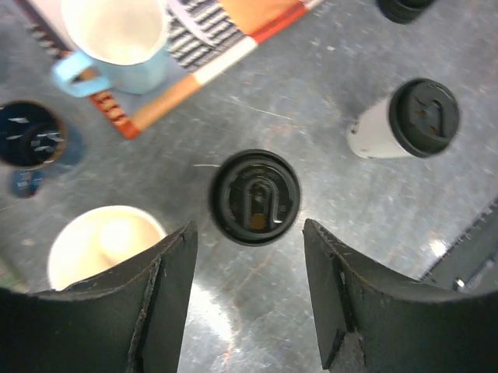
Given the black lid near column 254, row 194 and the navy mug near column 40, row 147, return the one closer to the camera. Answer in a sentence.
Of the two, the black lid near column 254, row 194 and the navy mug near column 40, row 147, the one nearest the camera is the black lid.

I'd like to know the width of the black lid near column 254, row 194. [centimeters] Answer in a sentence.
The width across the black lid near column 254, row 194 works out to 8.2 centimeters.

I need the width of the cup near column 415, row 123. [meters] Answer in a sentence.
The cup near column 415, row 123 is roughly 0.077 meters across.

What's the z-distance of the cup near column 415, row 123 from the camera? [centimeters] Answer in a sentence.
Along the camera's viewing axis, the cup near column 415, row 123 is 30.9 centimeters out.

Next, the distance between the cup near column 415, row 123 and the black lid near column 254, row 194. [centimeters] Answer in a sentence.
A straight line from the cup near column 415, row 123 to the black lid near column 254, row 194 would be 18.3 centimeters long.

